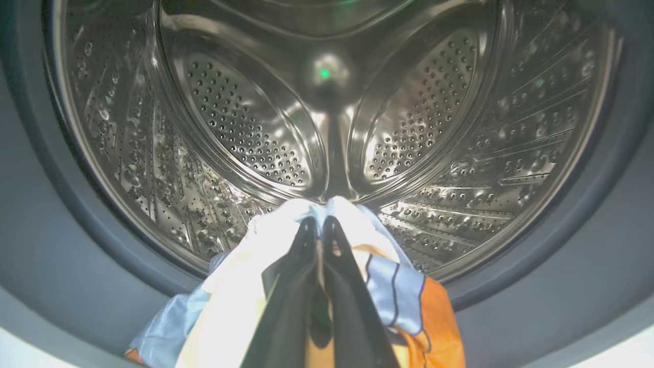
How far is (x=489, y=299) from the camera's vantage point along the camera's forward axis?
6.32 inches

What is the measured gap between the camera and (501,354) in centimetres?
13.9

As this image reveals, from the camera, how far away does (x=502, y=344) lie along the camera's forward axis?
0.141 meters

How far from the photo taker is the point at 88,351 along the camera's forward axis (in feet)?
0.402

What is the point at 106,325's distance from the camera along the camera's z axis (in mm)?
141

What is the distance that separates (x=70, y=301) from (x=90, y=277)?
0.020m

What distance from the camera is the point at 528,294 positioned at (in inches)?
5.60

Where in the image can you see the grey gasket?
(56, 240)

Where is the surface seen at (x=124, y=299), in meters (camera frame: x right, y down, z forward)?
(-0.133, 0.080, 0.161)

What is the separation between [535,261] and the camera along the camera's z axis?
146 mm

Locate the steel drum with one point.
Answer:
[245,128]

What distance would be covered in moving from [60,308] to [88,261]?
3.4cm

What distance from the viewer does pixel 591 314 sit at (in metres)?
0.109

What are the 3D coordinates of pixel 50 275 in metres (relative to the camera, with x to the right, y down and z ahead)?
(-0.147, 0.052, 0.126)
